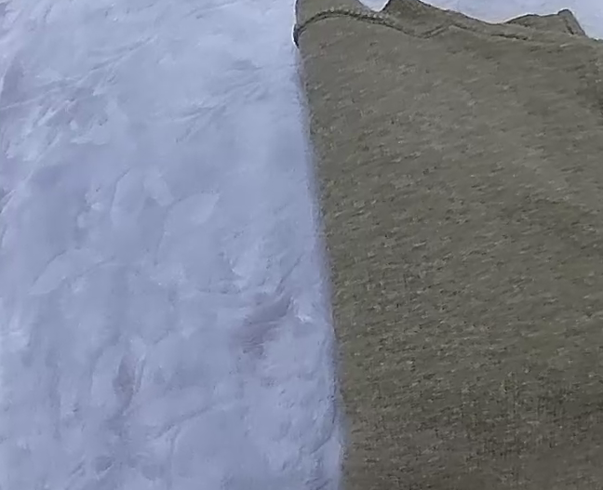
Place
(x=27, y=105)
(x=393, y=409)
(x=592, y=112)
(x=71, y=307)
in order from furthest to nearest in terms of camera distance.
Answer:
1. (x=27, y=105)
2. (x=71, y=307)
3. (x=592, y=112)
4. (x=393, y=409)

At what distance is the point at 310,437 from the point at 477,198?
0.119 meters

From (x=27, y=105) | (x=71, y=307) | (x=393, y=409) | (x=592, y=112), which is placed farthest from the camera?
(x=27, y=105)

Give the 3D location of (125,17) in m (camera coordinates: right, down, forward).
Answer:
(-0.108, -0.144, 0.326)

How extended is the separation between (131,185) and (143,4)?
129 mm

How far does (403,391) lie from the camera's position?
17.8 cm

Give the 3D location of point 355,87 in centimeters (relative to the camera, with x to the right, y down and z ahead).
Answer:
(2.1, -6.5, 22.8)

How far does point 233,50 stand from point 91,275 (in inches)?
5.67

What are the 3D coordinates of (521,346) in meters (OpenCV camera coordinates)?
(0.075, 0.033, 0.184)

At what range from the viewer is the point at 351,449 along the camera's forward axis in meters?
0.185

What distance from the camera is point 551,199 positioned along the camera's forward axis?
7.95 inches

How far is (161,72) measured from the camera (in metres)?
0.308

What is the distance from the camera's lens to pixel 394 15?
27.2cm

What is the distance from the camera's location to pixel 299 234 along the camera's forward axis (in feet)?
0.868

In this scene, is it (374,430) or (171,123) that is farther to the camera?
(171,123)

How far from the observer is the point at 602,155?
211mm

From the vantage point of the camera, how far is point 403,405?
6.96 inches

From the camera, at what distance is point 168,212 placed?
10.88 inches

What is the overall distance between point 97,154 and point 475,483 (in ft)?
0.797

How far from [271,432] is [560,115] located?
18.4cm

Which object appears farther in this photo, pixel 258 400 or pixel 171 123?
pixel 171 123

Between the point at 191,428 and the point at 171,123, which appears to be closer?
the point at 191,428

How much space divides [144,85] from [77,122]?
43 mm
